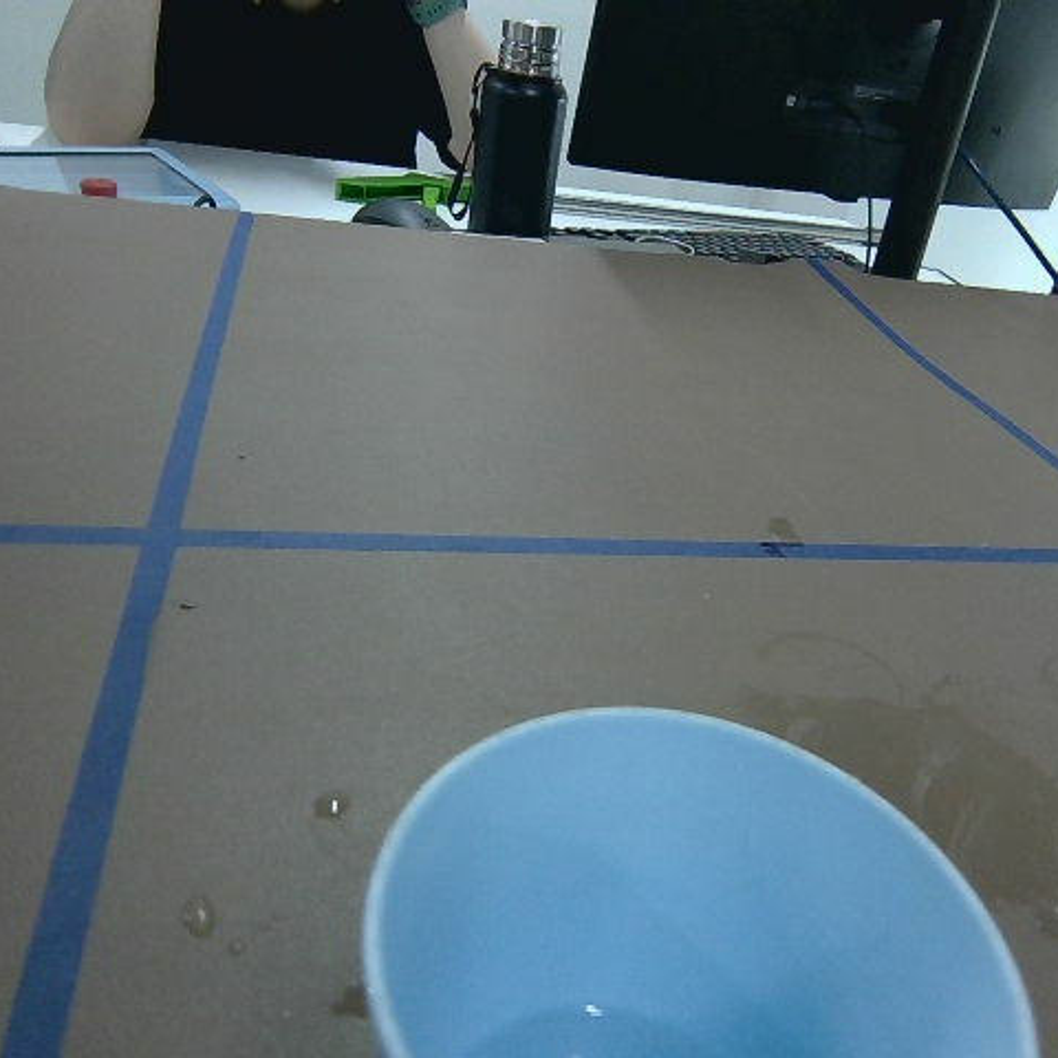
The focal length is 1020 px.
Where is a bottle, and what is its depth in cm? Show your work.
Location: (519, 131)
Edges: (473, 128), (563, 131)
Span in pixels = sqrt((563 - 473)**2 + (131 - 128)**2) = 90 px
Physical span ~ 7.4 cm
Depth = focal length * physical span / span in pixels = 1020 * 7.4 / 90 = 83.9 cm
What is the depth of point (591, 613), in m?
0.32
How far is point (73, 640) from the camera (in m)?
0.28
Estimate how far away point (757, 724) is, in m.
0.29
